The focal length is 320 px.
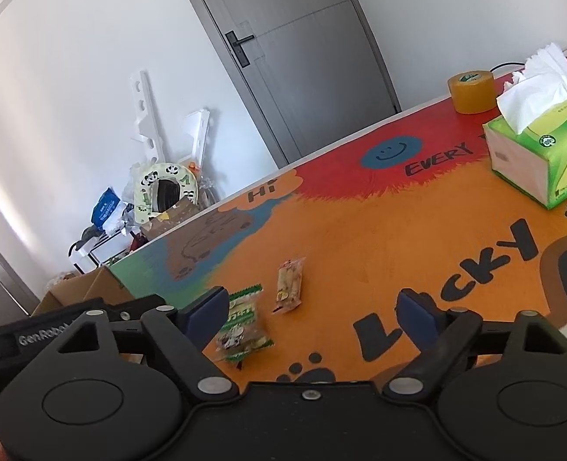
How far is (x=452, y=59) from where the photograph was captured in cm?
99.5

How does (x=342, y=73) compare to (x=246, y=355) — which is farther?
(x=342, y=73)

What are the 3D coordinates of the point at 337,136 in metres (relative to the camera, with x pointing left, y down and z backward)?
(-0.333, -0.587, -1.957)

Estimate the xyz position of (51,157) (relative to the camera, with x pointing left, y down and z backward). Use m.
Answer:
(1.637, -0.477, -1.806)

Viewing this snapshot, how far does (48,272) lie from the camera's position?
227.1 centimetres

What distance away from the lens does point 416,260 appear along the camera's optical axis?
0.265 meters

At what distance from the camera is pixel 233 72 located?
5.563 feet

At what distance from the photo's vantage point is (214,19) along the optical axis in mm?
1526

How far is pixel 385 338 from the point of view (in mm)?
221

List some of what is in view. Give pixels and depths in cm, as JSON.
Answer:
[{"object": "green packet", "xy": [243, 326], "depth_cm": 27.2}, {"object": "small packet", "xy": [290, 286], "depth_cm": 29.5}, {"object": "green tissue box", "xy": [557, 149], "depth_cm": 18.5}]

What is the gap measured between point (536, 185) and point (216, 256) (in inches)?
15.26

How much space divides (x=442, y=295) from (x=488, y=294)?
0.120 feet

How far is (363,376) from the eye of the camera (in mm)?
205

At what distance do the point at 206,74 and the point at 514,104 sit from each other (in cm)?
178.1

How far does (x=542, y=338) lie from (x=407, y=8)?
4.812ft

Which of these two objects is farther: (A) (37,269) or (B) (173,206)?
(A) (37,269)

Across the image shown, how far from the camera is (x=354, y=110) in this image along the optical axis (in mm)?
1879

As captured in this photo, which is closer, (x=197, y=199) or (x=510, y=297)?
(x=510, y=297)
